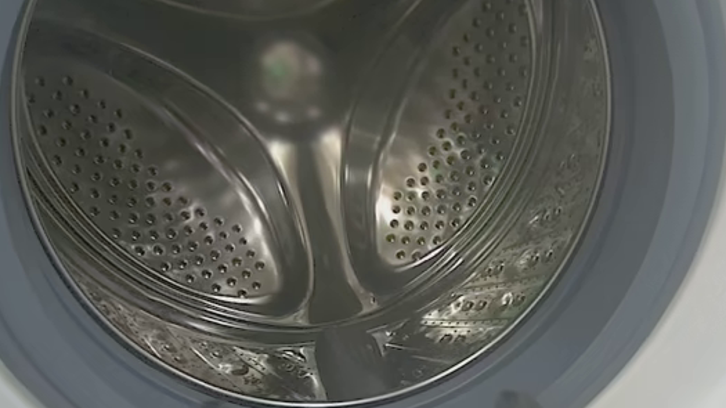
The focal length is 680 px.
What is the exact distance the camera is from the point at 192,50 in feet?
1.909

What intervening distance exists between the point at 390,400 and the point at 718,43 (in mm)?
231

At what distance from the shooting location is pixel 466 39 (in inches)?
24.21

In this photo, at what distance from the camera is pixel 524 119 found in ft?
2.111

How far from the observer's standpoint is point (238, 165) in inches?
24.15

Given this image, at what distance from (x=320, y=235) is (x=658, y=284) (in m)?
0.371

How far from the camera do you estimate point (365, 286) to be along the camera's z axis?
671 mm

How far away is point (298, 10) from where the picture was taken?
58.3 cm

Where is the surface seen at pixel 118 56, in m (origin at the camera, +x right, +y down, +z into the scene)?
(-0.192, -0.114, 0.576)

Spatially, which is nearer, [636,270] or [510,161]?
[636,270]

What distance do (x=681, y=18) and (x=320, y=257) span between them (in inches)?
16.66

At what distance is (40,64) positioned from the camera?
0.561m

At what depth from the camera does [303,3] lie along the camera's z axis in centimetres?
58.1

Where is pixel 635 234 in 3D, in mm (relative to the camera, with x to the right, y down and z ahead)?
(130, 15, 323)

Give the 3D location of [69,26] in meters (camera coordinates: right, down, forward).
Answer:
(-0.224, -0.133, 0.563)

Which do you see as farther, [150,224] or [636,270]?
[150,224]

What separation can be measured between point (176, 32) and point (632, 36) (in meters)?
0.382

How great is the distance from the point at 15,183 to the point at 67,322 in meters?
0.060

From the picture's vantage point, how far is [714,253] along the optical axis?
1.069 feet

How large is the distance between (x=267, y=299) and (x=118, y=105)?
0.210 m
